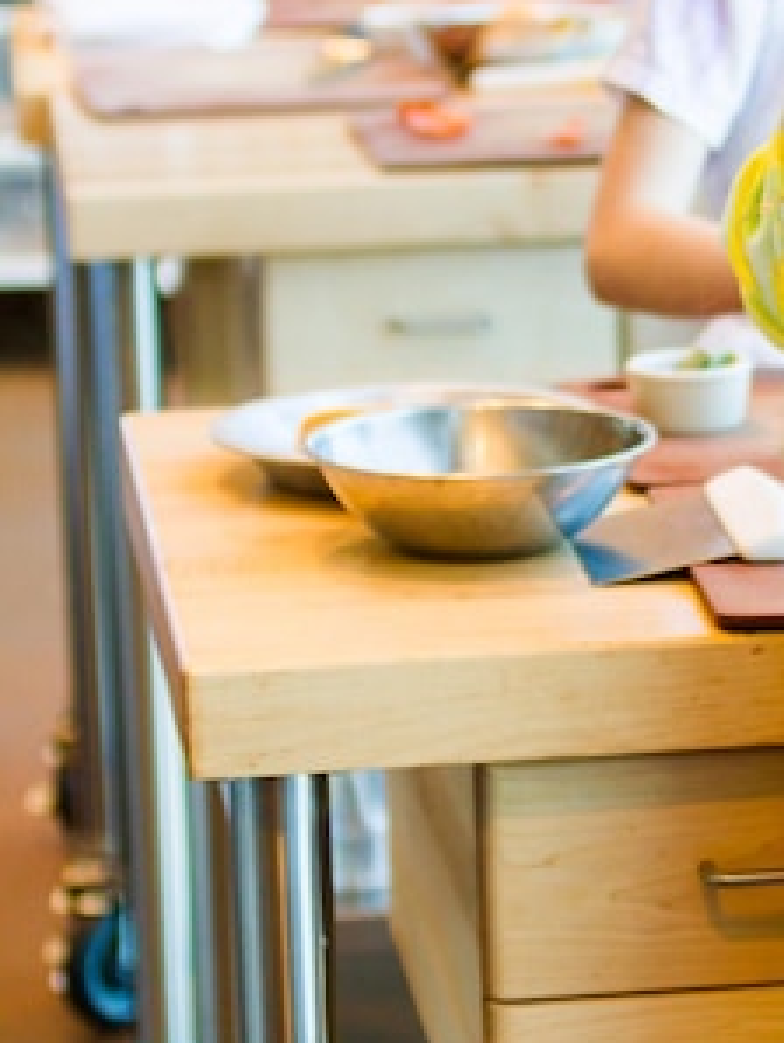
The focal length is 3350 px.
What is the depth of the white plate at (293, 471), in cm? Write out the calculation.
Edge pixels: (227, 409), (480, 392)
Physical size ≈ 17.5 cm
Size in the image = √((480 - 227)² + (409 - 392)²) = 254 px
Depth = focal length · physical size / size in the image = 3350 · 17.5 / 254 = 230.8 cm
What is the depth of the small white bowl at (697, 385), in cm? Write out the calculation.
Edge pixels: (626, 382), (752, 382)
Physical size ≈ 8.9 cm
Size in the image = 752 - 626 = 126 px
Depth = focal length · physical size / size in the image = 3350 · 8.9 / 126 = 236.6 cm
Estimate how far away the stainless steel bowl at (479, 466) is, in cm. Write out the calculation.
Edge pixels: (301, 444), (655, 444)
Physical size ≈ 21.9 cm
Size in the image = 655 - 301 = 354 px
Depth = focal length · physical size / size in the image = 3350 · 21.9 / 354 = 207.2 cm
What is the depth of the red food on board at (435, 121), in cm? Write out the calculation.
Edge pixels: (397, 121), (472, 121)
Physical size ≈ 7.5 cm
Size in the image = 472 - 397 = 75 px
Depth = focal length · physical size / size in the image = 3350 · 7.5 / 75 = 335.0 cm
